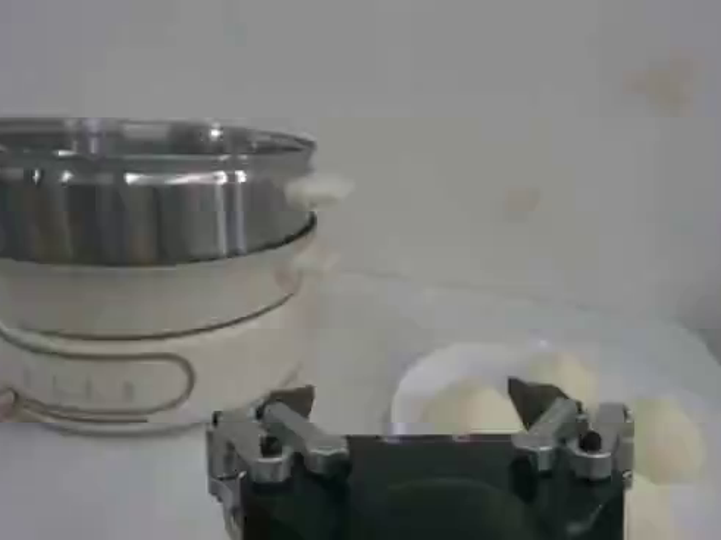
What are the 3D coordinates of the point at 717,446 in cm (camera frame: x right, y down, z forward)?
(31.1, 15.4, 39.1)

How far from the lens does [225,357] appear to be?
38.9 centimetres

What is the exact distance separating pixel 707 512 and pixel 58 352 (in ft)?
1.602

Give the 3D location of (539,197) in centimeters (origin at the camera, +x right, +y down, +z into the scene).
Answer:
(25.8, -10.4, 67.6)

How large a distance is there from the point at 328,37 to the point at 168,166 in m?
0.435

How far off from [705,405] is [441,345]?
280 millimetres

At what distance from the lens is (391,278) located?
0.765 meters

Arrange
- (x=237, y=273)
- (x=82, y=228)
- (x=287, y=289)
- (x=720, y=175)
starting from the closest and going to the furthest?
(x=82, y=228) → (x=237, y=273) → (x=287, y=289) → (x=720, y=175)

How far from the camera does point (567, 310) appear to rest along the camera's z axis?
69.6 cm

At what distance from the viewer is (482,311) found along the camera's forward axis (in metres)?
0.682

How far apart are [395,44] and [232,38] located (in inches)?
9.38

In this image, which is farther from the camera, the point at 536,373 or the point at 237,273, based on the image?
the point at 536,373

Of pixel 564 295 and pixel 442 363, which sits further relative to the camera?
pixel 564 295

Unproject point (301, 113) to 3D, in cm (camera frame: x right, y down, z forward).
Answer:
(-8.6, -23.1, 71.8)

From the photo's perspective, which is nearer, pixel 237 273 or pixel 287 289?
pixel 237 273

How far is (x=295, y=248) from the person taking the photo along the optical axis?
41.7 centimetres

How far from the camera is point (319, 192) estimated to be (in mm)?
431

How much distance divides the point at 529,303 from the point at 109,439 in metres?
0.567

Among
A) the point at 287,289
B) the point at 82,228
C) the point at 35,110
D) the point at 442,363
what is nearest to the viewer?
the point at 82,228

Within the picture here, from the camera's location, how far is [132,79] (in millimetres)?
753

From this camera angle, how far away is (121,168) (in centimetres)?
32.1

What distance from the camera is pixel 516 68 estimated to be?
63.0 centimetres

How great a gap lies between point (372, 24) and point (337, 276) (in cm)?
37.2
